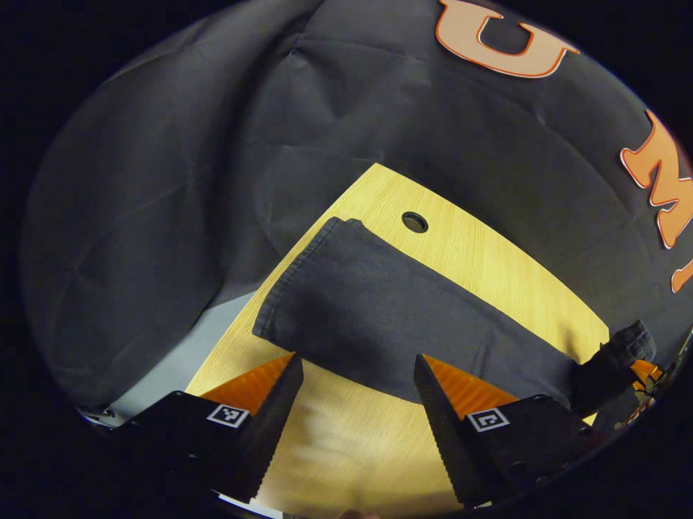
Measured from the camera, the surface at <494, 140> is 12.7 inches away.
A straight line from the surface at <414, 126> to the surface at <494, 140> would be 6.6 inches long.
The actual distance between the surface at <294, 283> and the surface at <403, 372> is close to 7.0 inches.
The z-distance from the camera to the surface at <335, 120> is 17.7 inches.
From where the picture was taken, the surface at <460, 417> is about 2.5 inches away.
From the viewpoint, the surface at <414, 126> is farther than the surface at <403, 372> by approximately 6.1 inches.
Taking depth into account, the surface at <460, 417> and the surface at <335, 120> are 23.3 inches apart.
